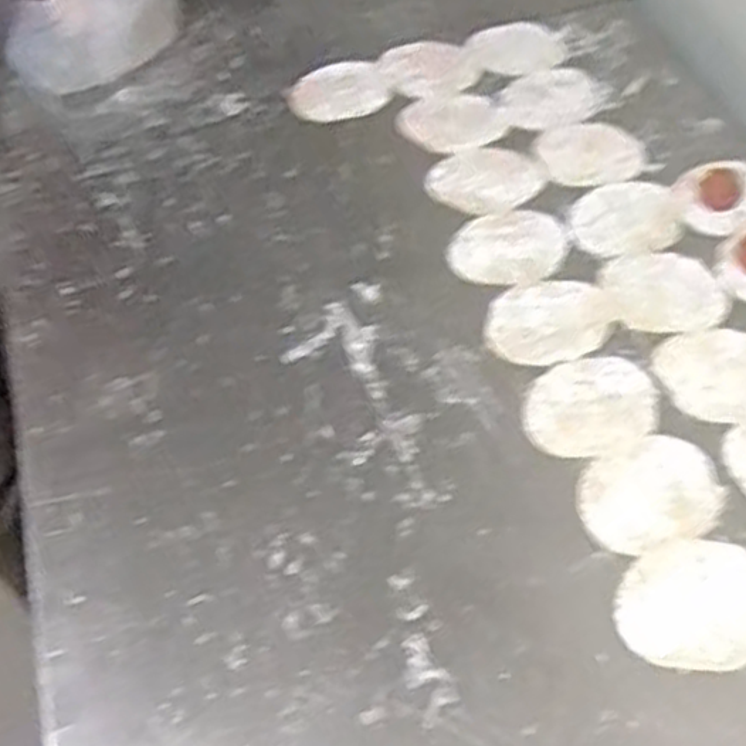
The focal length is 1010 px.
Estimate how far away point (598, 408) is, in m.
0.661
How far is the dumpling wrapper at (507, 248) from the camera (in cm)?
76.8
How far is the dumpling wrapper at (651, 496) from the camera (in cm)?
62.1
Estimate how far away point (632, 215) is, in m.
0.786
